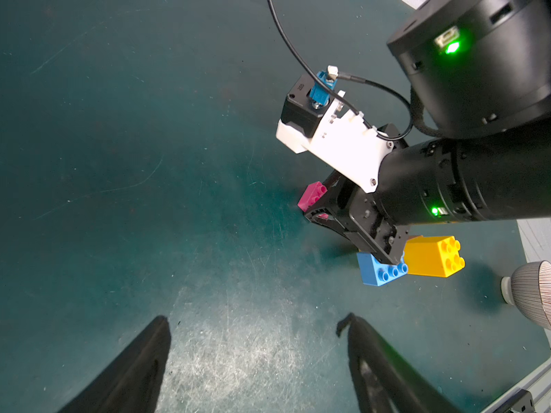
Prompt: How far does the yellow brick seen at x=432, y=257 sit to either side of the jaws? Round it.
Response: The side offset from the fingertips to the yellow brick seen at x=432, y=257 works out to 7 inches right.

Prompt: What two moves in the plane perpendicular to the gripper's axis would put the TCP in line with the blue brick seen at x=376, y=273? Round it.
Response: The sideways and vertical offset from the gripper's axis to the blue brick seen at x=376, y=273 is 5 inches right and 3 inches down.

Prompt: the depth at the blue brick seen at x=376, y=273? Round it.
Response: The range from the camera to the blue brick seen at x=376, y=273 is 9 inches.

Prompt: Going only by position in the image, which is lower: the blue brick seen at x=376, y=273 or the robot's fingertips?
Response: In the image, the robot's fingertips appear lower than the blue brick seen at x=376, y=273.

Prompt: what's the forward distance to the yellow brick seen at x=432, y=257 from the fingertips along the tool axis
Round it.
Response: Along where the gripper points, the separation between its tips and the yellow brick seen at x=432, y=257 is 5 inches.

